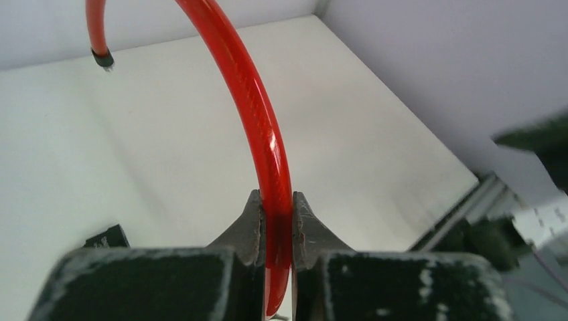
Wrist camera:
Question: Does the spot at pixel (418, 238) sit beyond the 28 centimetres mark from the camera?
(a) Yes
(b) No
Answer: a

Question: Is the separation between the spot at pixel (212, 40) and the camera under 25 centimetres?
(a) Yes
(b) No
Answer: a

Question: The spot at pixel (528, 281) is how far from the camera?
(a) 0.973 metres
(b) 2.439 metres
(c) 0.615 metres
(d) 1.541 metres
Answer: c

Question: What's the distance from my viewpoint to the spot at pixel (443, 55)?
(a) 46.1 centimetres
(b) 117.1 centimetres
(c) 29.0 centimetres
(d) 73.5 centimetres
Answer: d

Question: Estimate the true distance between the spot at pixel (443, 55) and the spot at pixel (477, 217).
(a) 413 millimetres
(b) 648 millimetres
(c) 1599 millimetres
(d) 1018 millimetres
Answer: a

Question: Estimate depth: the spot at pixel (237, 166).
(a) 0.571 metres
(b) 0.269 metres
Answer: a

